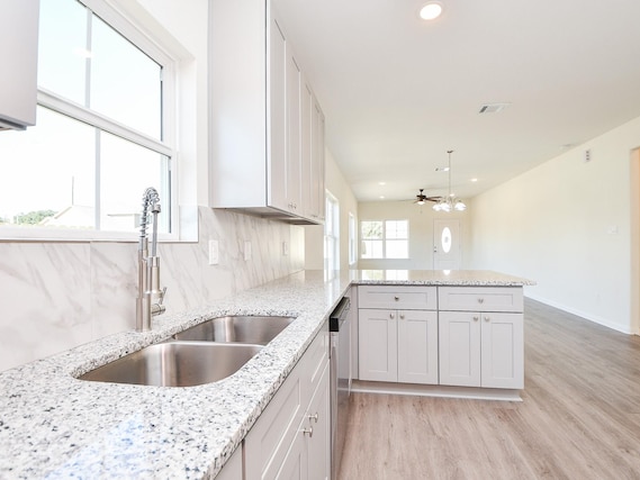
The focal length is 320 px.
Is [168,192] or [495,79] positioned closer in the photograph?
[168,192]

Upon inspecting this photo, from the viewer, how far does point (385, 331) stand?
8.12 feet

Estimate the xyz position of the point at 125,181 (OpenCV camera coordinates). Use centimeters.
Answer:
(-75, -23, 127)

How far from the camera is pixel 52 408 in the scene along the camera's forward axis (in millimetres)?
597

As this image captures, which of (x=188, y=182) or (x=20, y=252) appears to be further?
(x=188, y=182)

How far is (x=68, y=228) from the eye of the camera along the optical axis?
99cm

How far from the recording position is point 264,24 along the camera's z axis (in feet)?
5.20

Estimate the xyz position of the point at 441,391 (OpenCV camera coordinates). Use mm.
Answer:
(947, 1179, 2443)

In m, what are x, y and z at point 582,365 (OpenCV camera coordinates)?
(2.43, 1.17, 2.86)

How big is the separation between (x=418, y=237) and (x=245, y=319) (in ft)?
31.1

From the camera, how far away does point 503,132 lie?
4032mm

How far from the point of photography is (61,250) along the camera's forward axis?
90 cm

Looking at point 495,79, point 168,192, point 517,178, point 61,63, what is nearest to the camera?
point 61,63

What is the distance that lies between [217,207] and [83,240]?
2.31 ft

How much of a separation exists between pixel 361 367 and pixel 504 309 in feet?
3.78

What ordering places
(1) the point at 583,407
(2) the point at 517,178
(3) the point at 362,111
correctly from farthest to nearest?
(2) the point at 517,178, (3) the point at 362,111, (1) the point at 583,407

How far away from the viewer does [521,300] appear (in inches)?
88.4

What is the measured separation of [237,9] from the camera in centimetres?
162

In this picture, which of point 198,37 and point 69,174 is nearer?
point 69,174

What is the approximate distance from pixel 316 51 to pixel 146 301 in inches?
84.0

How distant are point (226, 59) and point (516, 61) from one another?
2.24 meters

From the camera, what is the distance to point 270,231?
8.04 ft

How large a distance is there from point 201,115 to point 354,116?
2333 millimetres
